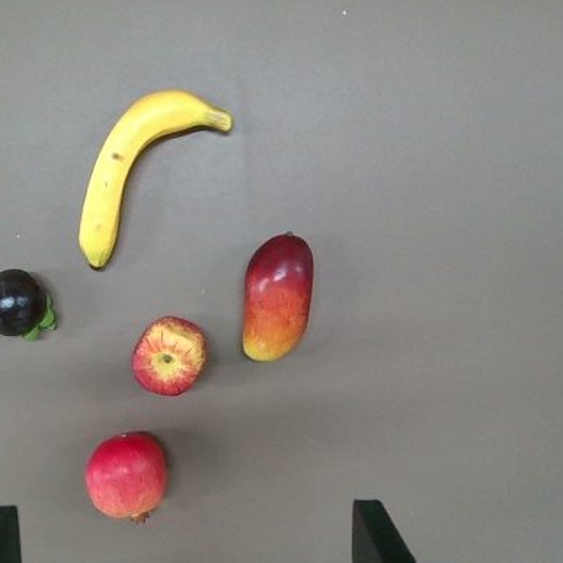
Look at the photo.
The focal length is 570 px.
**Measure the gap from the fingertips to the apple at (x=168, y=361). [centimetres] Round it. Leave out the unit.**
35

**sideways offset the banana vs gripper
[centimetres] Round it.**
4 to the left

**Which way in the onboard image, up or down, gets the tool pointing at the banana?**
up

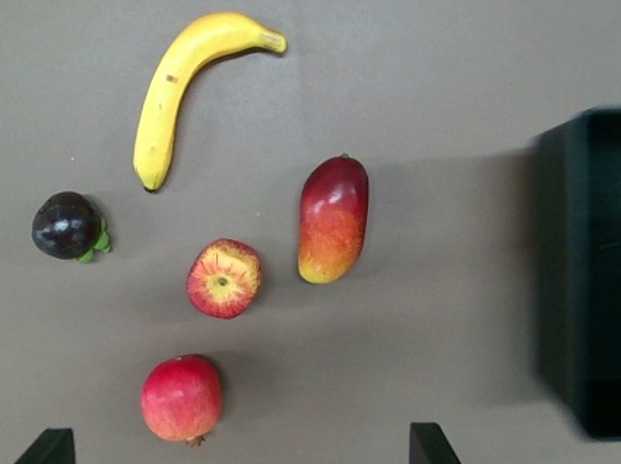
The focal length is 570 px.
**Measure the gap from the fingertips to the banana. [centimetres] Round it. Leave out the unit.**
41

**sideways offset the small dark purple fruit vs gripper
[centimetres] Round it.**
18 to the left

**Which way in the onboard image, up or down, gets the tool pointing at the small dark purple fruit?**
up

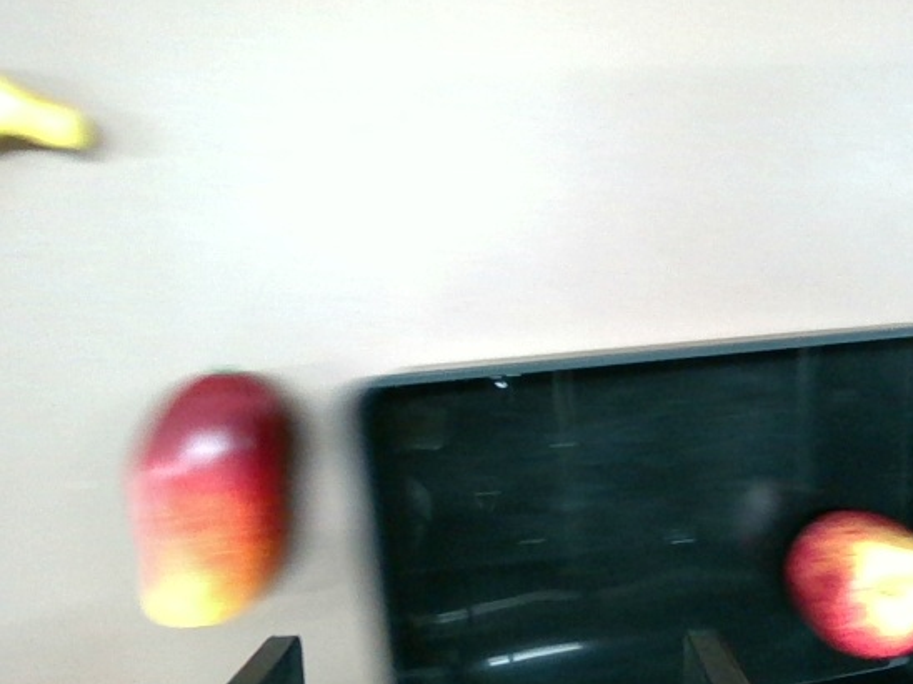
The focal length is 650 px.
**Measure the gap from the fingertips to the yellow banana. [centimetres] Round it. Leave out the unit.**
28

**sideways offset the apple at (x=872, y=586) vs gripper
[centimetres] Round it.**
18 to the right

